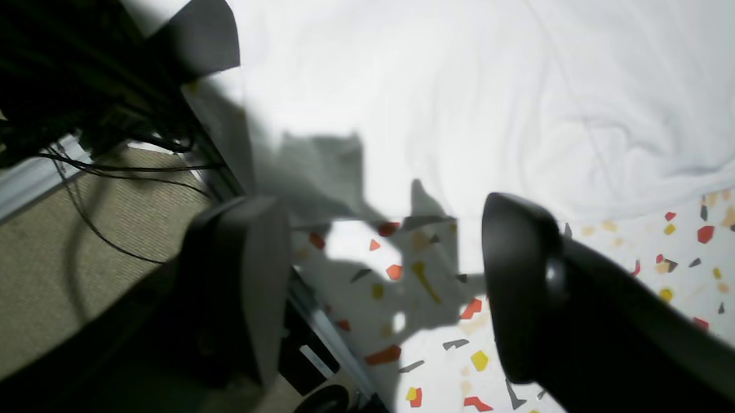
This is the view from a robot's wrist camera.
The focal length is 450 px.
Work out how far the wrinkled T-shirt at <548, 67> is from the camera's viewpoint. Approx. 25.7 centimetres
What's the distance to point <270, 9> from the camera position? Approx. 22.3 centimetres
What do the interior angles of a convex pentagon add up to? The interior angles of a convex pentagon add up to 540 degrees.
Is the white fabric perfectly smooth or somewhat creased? The white fabric is somewhat creased, with visible folds and wrinkles.
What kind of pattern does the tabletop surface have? It has a terrazzo-like pattern of scattered, irregular chips in colours such as red, orange, yellow and grey on a pale background.
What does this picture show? Two dark, blurry gripper fingers reach over a white piece of fabric lying on a speckled table, with a carpeted floor and black cables at the left.
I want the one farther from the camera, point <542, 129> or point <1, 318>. Point <1, 318>
